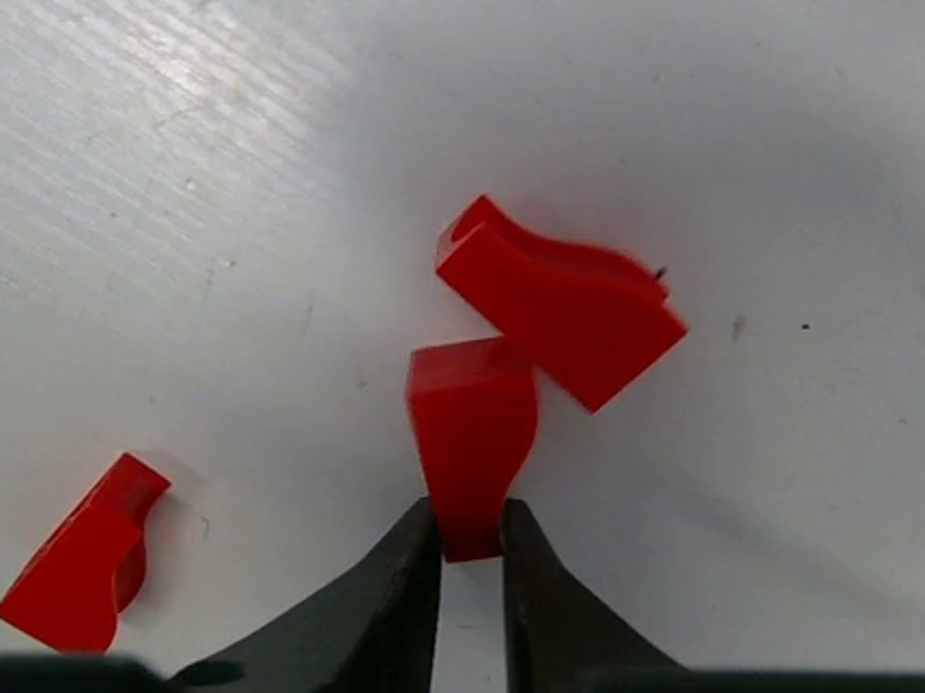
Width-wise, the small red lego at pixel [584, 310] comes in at 19 mm.
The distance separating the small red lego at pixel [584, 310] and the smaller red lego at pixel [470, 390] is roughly 20 mm.
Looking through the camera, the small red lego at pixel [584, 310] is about 119 mm away.
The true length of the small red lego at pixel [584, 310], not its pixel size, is 34 mm.
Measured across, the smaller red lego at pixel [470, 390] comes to 17 mm.
